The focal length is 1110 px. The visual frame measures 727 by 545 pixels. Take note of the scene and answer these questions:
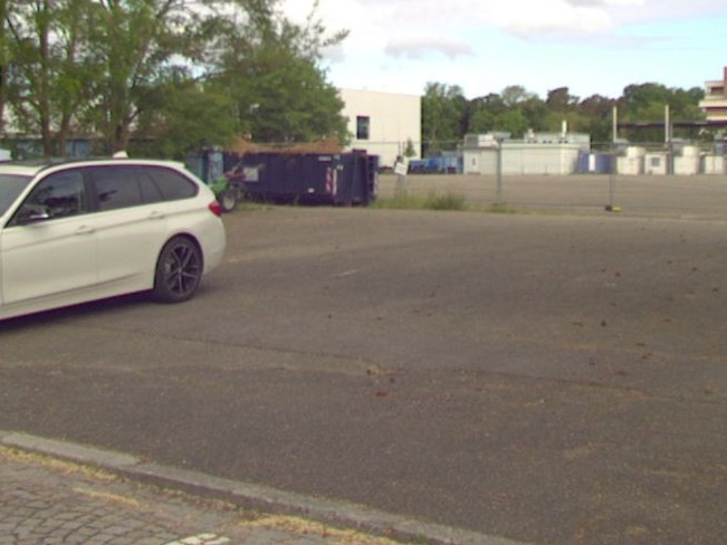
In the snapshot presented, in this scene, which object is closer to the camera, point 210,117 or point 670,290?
point 670,290

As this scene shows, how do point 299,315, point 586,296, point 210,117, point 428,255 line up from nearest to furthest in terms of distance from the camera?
point 299,315, point 586,296, point 428,255, point 210,117

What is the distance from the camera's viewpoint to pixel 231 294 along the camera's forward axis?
11748 millimetres

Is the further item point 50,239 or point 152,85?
point 152,85

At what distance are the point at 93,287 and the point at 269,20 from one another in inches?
593

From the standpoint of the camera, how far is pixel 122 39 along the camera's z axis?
2049 cm

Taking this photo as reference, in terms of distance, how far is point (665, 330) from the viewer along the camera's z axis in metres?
9.32

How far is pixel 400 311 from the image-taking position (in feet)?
34.3

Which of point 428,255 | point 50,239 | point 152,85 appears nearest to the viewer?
point 50,239

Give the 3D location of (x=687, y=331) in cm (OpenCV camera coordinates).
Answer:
(261, 45, 922)

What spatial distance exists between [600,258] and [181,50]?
38.6 feet

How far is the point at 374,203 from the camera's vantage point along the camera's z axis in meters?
33.9

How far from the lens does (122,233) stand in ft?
33.7

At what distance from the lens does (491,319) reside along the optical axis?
999 cm

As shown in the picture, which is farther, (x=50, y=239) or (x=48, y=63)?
(x=48, y=63)

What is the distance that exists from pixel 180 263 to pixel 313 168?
863 inches

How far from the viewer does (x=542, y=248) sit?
15976 mm

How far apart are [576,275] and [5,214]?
252 inches

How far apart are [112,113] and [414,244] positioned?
30.2 feet

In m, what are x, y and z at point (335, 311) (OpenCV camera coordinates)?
(-0.28, 0.33, 10.60)

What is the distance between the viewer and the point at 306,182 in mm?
32907

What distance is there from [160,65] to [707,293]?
15.0 m

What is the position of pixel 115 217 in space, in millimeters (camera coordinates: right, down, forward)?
(-2305, -502, 10263)
